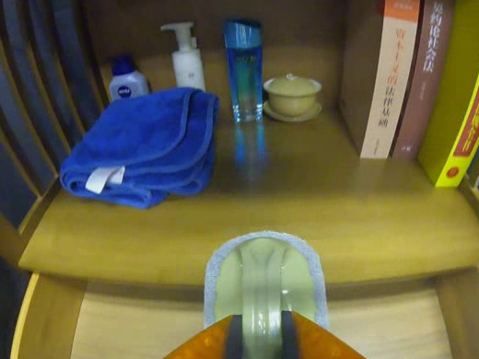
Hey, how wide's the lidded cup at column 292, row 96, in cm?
Somewhere near 7.2 cm.
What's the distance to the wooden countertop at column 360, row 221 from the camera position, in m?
0.299 m.
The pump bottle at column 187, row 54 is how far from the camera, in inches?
It's about 15.1 in away.
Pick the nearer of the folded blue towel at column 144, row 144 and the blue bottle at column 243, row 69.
That would be the folded blue towel.
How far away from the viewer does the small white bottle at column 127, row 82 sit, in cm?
Its depth is about 40.1 cm.
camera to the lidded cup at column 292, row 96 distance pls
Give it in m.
Around 0.392 m.
